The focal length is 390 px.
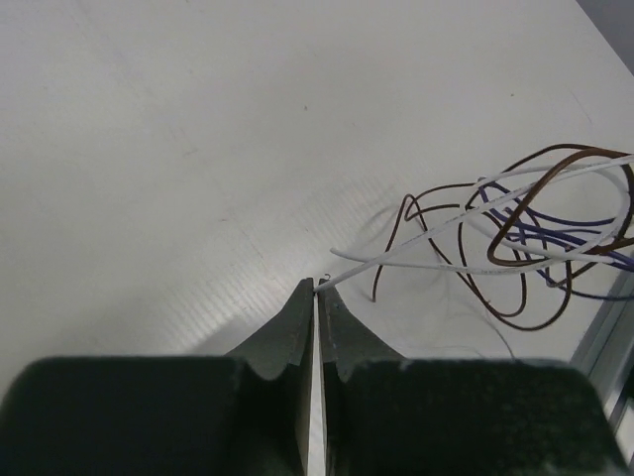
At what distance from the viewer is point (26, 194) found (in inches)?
7.32

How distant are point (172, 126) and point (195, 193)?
4.4 centimetres

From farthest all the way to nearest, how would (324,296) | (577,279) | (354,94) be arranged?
(577,279)
(354,94)
(324,296)

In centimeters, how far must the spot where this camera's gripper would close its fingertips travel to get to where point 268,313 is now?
6.4

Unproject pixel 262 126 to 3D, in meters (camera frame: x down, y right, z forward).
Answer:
(-0.076, -0.028, 0.241)

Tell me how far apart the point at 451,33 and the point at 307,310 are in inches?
13.48

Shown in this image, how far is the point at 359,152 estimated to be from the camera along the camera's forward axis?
10.31 inches

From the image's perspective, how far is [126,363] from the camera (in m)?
0.03

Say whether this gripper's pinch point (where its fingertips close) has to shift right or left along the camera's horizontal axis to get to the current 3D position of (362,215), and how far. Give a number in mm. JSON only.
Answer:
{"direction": "right", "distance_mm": 37}

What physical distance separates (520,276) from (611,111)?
266mm

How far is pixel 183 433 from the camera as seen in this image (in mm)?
30

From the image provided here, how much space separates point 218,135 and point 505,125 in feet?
0.82

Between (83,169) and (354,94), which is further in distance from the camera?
(354,94)

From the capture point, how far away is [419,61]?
0.31 m

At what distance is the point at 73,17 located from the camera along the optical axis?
0.729 feet

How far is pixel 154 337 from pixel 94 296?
0.03 metres

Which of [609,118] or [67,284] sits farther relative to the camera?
[609,118]

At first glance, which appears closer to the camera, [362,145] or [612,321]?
[362,145]

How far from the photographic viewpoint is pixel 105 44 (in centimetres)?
22.3

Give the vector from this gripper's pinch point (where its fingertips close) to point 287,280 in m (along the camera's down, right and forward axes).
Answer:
(0.001, -0.009, 0.068)

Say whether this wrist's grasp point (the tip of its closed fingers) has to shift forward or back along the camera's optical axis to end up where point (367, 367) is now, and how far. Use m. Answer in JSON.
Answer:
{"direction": "back", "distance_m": 0.117}

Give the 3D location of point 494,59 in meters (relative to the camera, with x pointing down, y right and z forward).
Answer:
(-0.177, 0.178, 0.353)

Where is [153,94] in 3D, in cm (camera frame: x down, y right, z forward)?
(-8.8, -8.8, 22.4)

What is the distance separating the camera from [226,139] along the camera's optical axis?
9.07 inches

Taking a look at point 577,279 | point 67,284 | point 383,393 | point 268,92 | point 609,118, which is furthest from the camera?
point 609,118

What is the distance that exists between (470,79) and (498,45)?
74 mm

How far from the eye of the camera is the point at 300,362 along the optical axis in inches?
2.92
